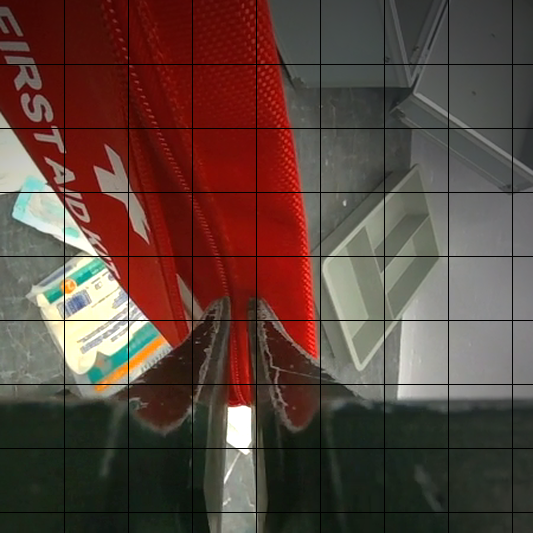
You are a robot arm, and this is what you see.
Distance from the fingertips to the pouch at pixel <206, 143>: 5.5 centimetres.
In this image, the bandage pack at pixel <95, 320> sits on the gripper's left.
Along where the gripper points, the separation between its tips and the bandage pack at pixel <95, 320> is 10.4 centimetres.
